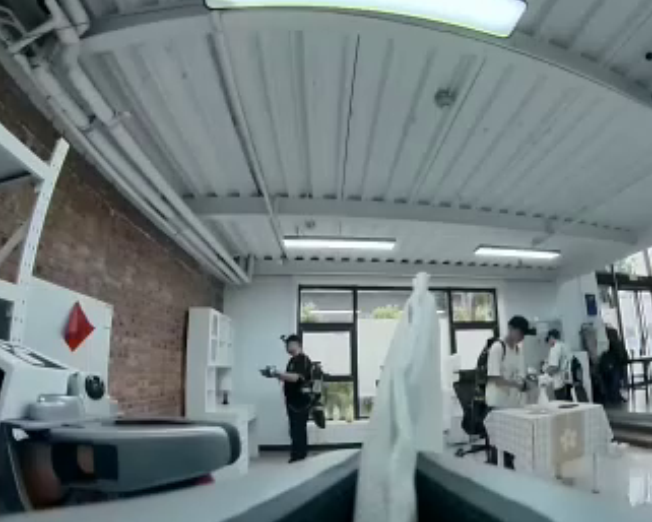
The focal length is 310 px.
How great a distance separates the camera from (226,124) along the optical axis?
2.202 m

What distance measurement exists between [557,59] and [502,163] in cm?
119.3

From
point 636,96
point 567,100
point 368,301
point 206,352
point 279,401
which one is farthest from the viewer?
point 368,301

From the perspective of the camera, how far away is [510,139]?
2.010 metres

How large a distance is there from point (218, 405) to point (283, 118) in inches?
130.58

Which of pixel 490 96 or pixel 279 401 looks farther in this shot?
pixel 279 401

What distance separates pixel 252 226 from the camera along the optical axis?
3695 millimetres

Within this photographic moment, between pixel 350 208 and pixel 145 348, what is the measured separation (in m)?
2.264

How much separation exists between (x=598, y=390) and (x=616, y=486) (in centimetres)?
310.0

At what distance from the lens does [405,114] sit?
1993 millimetres

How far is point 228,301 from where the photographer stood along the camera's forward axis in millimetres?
4588

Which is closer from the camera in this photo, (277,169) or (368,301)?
(277,169)

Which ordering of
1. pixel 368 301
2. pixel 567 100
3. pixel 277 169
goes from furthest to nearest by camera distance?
pixel 368 301 → pixel 277 169 → pixel 567 100

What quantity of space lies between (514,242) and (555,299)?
5.894ft

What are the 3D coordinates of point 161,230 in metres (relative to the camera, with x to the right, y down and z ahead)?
(-1.591, -0.317, 2.944)

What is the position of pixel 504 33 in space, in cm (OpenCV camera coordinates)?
(66.1, -95.9, 98.9)

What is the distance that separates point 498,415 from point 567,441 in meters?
0.611

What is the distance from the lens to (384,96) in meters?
1.873

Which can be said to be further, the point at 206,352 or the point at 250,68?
the point at 206,352

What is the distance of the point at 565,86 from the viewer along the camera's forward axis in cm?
146.7

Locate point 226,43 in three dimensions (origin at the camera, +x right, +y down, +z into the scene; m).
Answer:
(-0.585, -1.197, 1.574)

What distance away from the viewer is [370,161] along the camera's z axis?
2.503m

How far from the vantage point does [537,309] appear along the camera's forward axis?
4248mm
